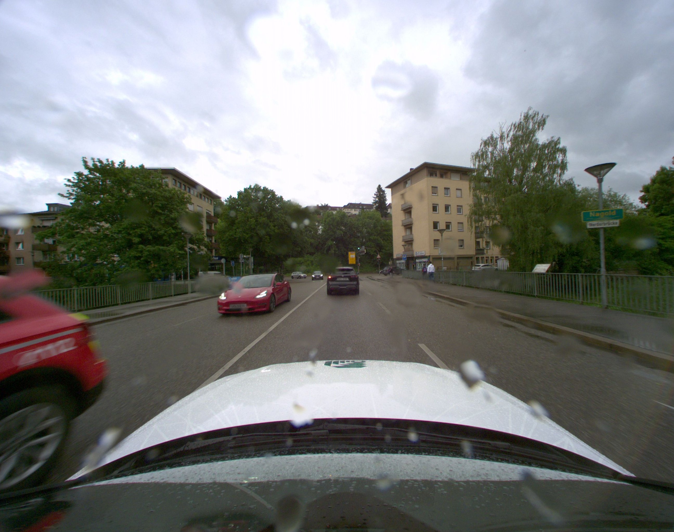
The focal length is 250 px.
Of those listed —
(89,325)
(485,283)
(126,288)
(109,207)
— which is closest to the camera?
(89,325)

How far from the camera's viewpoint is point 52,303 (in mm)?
2006

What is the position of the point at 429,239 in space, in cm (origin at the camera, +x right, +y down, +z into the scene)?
(1400, -390, 4026)

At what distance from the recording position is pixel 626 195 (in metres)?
28.9

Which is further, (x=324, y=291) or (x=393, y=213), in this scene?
(x=393, y=213)

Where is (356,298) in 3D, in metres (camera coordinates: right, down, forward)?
(0.72, 1.65, 12.52)

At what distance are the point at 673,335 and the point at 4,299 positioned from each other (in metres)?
9.04

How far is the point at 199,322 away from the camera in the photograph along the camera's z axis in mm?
7726

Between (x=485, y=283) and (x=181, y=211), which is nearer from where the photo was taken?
(x=485, y=283)

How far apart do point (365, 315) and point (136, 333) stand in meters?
6.24

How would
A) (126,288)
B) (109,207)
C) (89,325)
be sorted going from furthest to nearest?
(109,207), (126,288), (89,325)

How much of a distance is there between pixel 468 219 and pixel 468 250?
8.94m

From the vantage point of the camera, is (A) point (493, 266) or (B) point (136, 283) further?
(A) point (493, 266)

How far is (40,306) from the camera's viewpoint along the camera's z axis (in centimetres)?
195

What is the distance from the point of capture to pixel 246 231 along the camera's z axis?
37323 mm

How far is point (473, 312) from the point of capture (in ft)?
26.7

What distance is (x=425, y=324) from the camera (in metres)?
6.38

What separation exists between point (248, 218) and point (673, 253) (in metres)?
62.6

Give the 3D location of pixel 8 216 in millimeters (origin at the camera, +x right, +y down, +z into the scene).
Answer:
(-65826, -9329, 49793)

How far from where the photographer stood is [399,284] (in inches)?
844

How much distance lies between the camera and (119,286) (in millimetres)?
2588

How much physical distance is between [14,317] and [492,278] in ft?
50.1

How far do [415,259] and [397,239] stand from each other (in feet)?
22.3
